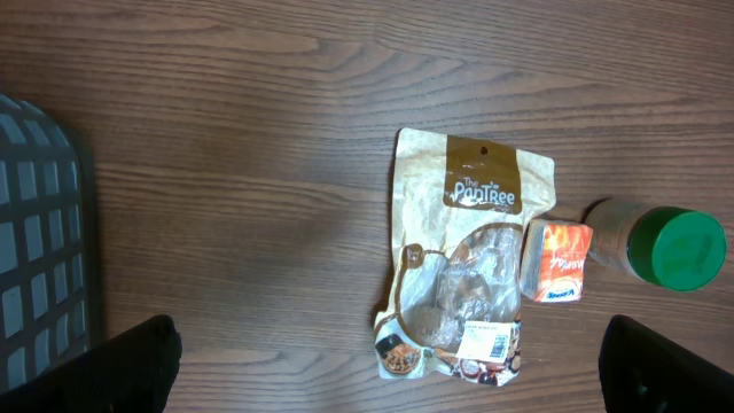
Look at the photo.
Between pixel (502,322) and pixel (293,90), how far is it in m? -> 0.279 meters.
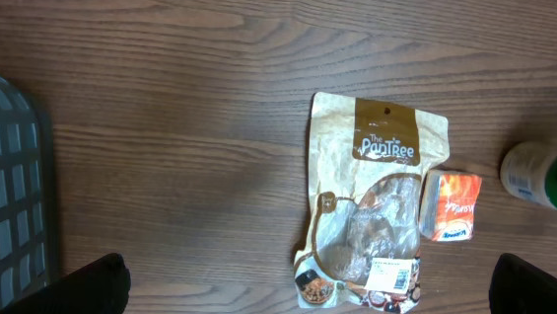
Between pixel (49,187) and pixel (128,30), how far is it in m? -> 0.169 meters.
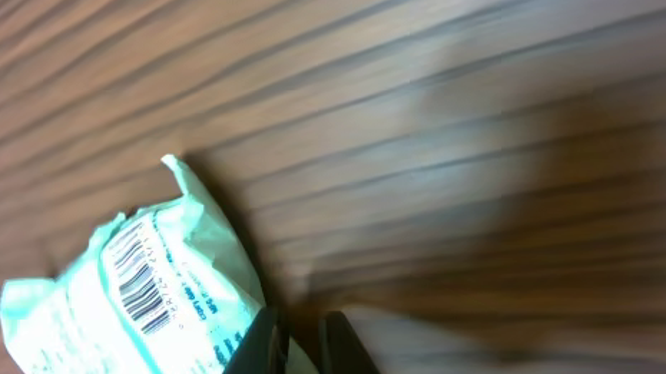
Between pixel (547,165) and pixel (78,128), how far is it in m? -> 0.121 meters.
